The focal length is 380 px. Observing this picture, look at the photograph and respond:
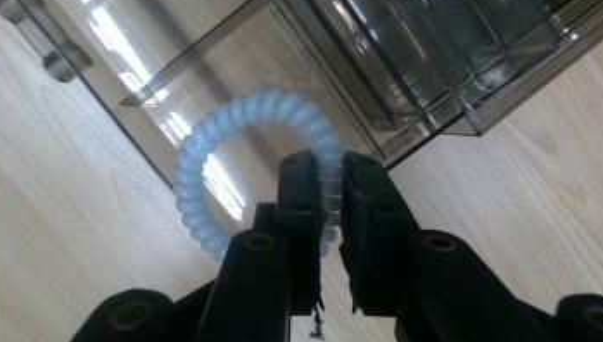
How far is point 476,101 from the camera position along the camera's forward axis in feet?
0.401

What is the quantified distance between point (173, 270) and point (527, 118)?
23.4cm

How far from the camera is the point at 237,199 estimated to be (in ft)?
0.724

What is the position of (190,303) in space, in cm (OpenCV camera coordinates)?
(-2.0, 2.4, 6.7)

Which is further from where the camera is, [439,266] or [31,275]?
[31,275]

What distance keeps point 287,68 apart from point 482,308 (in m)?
0.180

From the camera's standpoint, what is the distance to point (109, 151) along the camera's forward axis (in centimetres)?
20.9

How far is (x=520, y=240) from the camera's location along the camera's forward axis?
0.244 meters

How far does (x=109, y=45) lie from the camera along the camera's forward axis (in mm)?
201

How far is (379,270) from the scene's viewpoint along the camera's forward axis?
0.256 feet

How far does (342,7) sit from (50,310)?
0.244 meters

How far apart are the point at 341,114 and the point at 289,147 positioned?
36mm

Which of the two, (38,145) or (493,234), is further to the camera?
(493,234)

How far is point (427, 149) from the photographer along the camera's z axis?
0.229 metres

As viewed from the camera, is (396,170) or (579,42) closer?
(579,42)

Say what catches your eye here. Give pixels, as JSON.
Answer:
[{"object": "hair tie", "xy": [215, 139]}]

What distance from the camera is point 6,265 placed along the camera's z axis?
0.691ft

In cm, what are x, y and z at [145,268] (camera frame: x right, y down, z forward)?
(-9.2, 5.8, 22.0)
